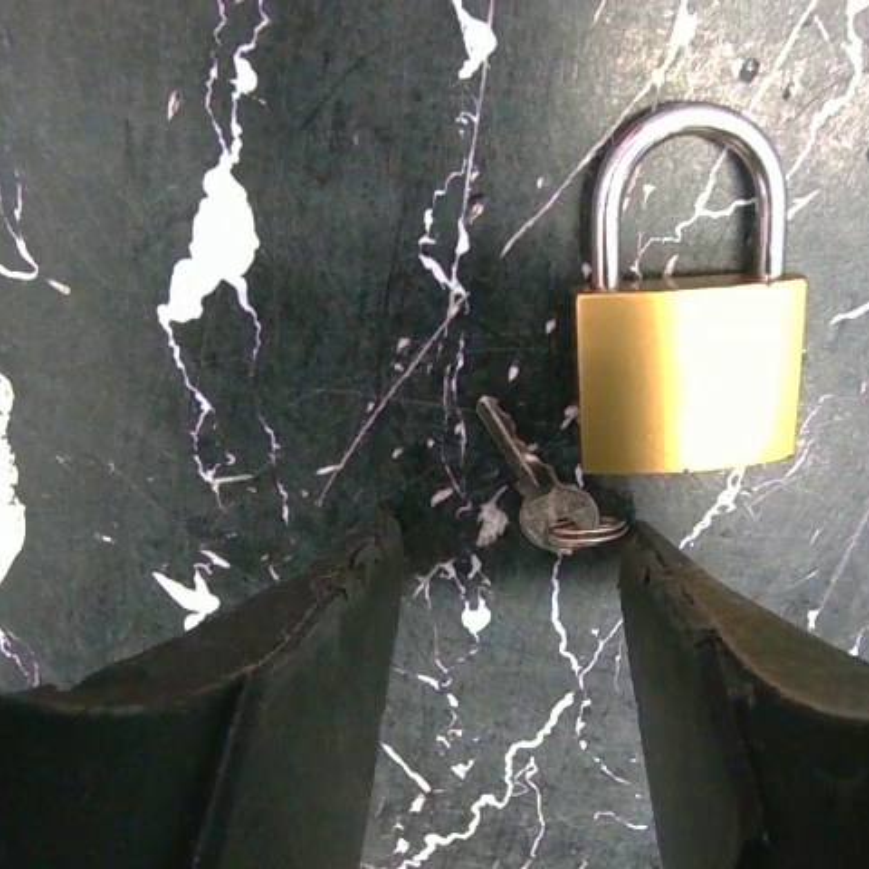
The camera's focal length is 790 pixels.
Q: Which direction, right or left, would a camera pan that heads away from the brass padlock?
A: Left.
Q: In which direction, right or left, would the steel shackle travel across the frame if it were taken away from the middle?
A: Right.
Q: If crop_x is updated from the steel shackle's center x to the small metal key seen at column 563, row 524's center x, does the crop move toward the right or left?
A: Left.
Q: To set a cup down as far from the brass padlock as possible, which side of the image should it go on, left or right?
A: Left.
